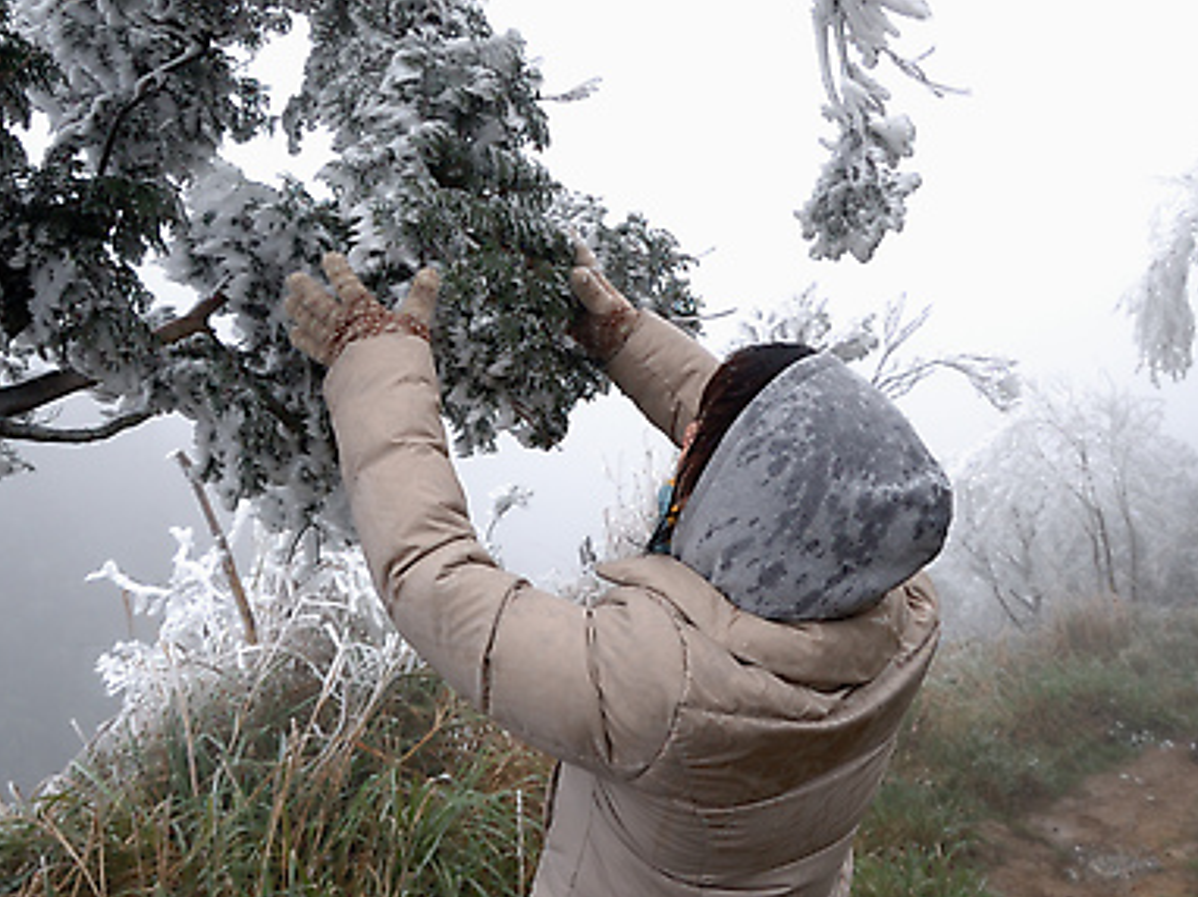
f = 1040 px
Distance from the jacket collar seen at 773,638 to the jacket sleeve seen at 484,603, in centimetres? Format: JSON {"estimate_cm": 27.9}
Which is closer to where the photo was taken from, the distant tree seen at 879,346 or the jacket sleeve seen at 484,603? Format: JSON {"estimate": "jacket sleeve"}
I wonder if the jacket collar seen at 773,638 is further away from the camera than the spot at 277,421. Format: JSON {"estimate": false}
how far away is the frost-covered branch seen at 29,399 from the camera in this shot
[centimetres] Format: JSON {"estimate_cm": 129.4}
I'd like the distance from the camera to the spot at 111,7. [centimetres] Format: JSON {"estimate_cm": 136.2}
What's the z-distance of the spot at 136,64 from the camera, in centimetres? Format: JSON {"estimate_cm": 136.8}
